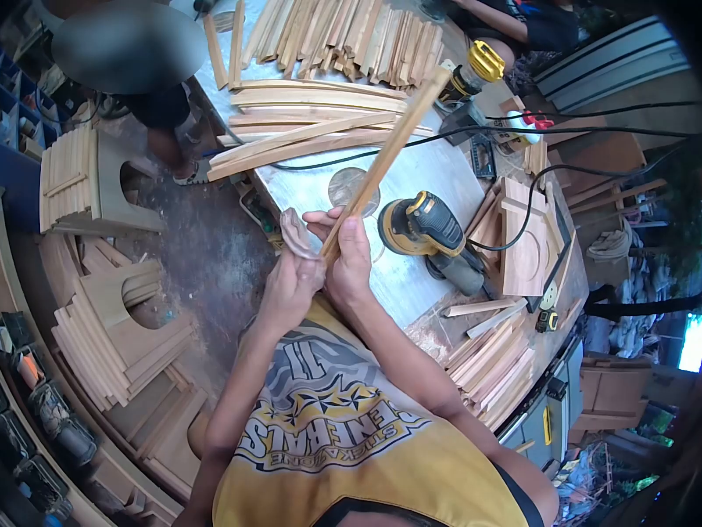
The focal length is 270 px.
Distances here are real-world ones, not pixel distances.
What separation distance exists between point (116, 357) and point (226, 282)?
68.1 centimetres

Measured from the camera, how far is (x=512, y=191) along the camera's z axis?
0.50 m

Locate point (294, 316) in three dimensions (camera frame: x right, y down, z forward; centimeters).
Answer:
(-7.6, 7.0, 35.2)

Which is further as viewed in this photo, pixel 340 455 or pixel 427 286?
pixel 427 286

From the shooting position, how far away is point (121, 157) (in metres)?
0.74

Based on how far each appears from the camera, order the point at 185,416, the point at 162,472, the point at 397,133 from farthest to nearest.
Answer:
the point at 185,416
the point at 162,472
the point at 397,133

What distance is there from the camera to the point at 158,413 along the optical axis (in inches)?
33.39

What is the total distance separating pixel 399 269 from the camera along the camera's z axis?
575mm

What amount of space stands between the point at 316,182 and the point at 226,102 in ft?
0.90

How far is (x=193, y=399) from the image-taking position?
1.07m

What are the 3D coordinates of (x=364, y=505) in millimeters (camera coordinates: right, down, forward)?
(15, 191, 151)

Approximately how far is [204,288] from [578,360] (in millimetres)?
1787

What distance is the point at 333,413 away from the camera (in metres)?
0.29

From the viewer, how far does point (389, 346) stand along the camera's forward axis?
1.222 ft

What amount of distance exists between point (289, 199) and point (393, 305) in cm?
30.6

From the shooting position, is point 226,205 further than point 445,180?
Yes

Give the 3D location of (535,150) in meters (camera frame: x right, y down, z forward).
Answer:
(0.659, -0.404, 0.735)

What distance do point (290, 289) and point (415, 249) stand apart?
286mm

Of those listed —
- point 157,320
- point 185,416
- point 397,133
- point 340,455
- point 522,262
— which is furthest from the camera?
point 157,320

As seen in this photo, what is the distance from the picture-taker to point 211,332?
1.17 metres

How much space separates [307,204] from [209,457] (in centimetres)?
47.1

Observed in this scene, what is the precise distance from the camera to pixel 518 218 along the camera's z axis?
1.672ft
